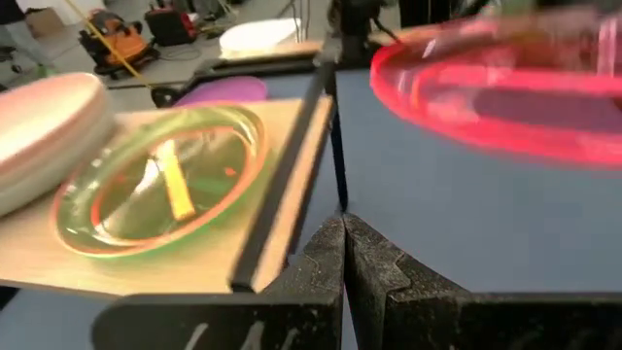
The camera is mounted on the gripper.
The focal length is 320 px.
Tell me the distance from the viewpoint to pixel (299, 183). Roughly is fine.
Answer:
Maybe 20 centimeters.
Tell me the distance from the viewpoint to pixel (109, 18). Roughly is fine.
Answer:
Maybe 321 centimeters.
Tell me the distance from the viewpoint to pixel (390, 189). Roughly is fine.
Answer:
Maybe 37 centimeters.
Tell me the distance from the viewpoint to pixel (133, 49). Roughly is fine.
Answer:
Maybe 334 centimeters.
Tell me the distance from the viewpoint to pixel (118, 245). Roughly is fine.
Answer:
Maybe 19 centimeters.
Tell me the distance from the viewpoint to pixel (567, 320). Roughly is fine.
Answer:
Maybe 3 centimeters.
